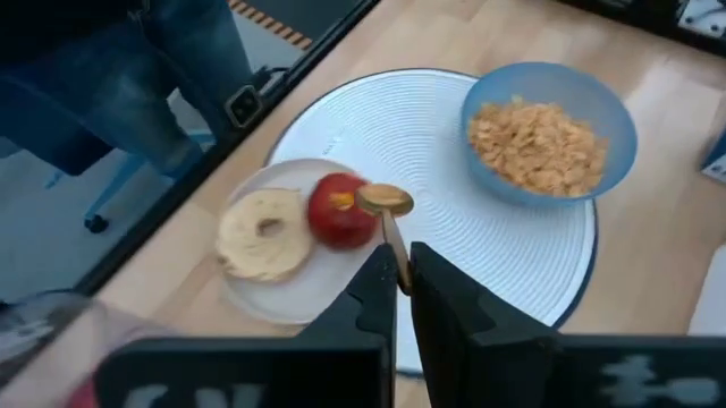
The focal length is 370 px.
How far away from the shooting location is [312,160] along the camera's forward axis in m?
0.436

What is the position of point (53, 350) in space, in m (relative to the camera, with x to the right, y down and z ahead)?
(-0.316, 0.153, 0.374)

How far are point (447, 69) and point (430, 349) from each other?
0.495 m

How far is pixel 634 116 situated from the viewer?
1.512ft

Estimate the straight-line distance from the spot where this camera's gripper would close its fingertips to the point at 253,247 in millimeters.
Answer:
297

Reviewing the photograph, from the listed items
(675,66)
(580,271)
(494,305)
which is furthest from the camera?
(675,66)

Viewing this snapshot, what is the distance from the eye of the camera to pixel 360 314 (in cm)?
6.5

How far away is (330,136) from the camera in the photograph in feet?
1.544

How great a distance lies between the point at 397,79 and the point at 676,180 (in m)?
0.356

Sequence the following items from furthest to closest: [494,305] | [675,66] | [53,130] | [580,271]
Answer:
[53,130], [675,66], [580,271], [494,305]

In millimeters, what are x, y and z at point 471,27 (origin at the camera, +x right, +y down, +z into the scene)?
(164, -261, 547)

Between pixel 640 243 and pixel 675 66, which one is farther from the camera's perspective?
pixel 675 66

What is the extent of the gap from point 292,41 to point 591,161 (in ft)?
4.534

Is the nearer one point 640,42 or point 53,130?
point 640,42

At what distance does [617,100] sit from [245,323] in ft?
1.476

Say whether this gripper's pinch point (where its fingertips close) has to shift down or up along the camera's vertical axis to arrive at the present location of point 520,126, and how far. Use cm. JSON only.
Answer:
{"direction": "up", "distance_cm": 9.5}

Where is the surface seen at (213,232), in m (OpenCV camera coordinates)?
(-0.170, 0.035, 0.421)

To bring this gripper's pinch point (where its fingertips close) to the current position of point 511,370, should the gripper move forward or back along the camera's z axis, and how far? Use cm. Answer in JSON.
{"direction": "back", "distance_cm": 6.4}

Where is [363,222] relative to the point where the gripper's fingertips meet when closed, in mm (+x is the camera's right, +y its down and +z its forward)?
(-9, 0, 220)

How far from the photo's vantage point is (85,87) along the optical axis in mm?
611

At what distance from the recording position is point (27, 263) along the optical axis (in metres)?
1.177

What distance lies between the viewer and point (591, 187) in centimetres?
36.4

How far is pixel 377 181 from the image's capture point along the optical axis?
0.436m

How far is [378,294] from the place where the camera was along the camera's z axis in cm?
7.3

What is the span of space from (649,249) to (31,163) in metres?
1.822

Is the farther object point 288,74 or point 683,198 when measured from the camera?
point 288,74

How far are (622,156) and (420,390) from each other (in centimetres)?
30.5
